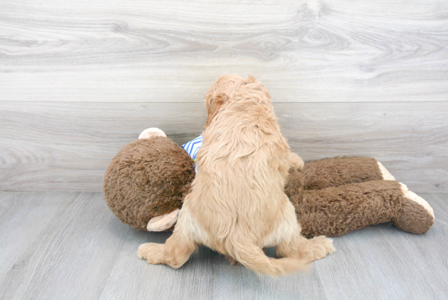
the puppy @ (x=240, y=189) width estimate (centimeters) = 14.3
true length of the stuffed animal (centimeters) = 60.0
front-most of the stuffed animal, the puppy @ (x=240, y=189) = puppy
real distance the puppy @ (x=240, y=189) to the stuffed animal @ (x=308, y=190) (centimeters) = 23.2
